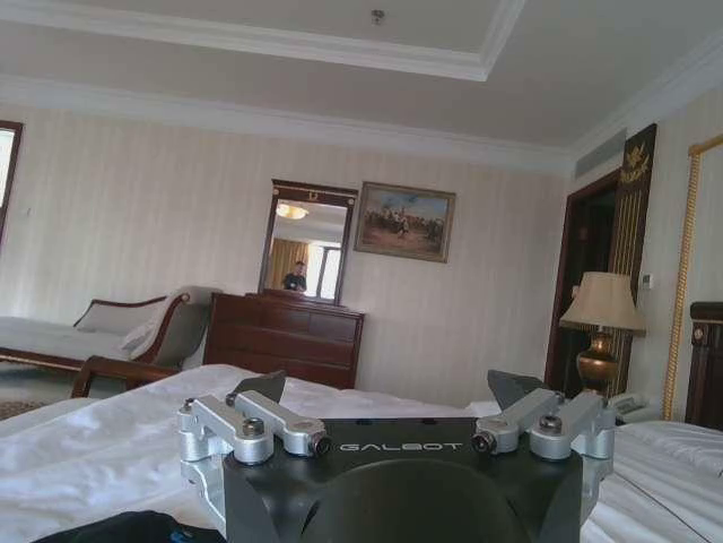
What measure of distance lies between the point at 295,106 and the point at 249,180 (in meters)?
0.72

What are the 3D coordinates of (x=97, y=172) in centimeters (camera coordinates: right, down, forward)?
(-227.3, -90.2, 380.2)

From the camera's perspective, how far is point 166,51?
3.02m

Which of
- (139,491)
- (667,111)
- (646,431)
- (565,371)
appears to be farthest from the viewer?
(565,371)

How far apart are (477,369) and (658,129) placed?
208.8cm

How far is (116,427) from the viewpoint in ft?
3.26

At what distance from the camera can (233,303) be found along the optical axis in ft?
10.77

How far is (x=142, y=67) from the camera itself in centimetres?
330.0

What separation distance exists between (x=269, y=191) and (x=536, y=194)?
2238mm

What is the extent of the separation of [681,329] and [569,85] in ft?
5.23

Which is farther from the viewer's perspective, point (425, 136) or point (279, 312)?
point (425, 136)

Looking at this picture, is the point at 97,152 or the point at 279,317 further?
the point at 97,152

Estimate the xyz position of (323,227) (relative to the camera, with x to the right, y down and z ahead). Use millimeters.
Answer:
(-324, -413, 3718)

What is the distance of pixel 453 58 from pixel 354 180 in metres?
1.30

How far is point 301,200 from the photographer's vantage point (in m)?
3.73

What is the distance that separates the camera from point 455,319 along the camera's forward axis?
3675 mm

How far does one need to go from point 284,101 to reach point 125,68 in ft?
3.94

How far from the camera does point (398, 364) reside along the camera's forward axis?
3666 millimetres

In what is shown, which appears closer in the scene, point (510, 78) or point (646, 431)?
point (646, 431)

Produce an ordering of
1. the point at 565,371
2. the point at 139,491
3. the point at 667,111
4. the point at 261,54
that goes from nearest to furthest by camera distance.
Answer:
the point at 139,491
the point at 667,111
the point at 261,54
the point at 565,371

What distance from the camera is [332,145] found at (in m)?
3.78

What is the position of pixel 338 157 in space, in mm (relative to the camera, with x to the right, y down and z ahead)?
(-205, -1014, 3775)

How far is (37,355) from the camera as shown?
2.97m
